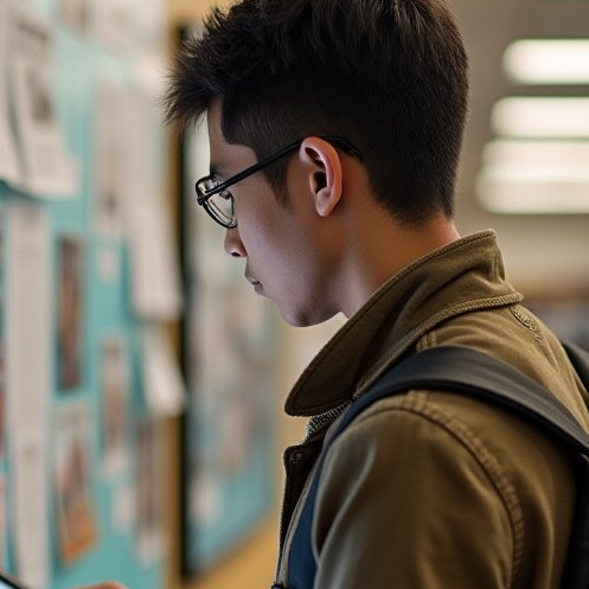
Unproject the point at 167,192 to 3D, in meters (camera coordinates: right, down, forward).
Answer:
(-0.26, -0.21, 2.75)

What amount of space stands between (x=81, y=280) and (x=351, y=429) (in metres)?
1.12

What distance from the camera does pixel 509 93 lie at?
6903mm

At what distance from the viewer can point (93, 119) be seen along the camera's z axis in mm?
2118

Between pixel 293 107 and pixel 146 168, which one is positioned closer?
pixel 293 107

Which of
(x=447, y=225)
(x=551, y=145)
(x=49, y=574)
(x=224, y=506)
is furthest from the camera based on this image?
(x=551, y=145)

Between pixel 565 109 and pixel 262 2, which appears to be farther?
pixel 565 109

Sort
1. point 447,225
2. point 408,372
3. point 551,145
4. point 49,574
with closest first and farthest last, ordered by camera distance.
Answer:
point 408,372
point 447,225
point 49,574
point 551,145

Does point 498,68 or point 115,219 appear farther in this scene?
point 498,68

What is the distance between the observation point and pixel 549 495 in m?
1.01

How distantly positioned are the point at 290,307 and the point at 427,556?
36 centimetres

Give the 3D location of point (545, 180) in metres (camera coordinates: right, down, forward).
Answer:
(1.76, -0.79, 9.59)

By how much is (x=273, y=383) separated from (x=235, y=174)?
3.15 meters

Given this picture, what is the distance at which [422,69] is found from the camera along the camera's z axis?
3.80ft

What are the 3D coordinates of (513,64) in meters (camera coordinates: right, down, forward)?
(0.99, -1.04, 6.21)

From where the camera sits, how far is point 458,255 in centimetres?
114

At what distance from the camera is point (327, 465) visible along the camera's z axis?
0.98 metres

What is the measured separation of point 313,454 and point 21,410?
707mm

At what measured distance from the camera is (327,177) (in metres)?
1.15

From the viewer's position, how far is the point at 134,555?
7.64 ft

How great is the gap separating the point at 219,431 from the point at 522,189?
721 centimetres

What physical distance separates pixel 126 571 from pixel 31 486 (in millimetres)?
547

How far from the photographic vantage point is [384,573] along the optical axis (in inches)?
35.5
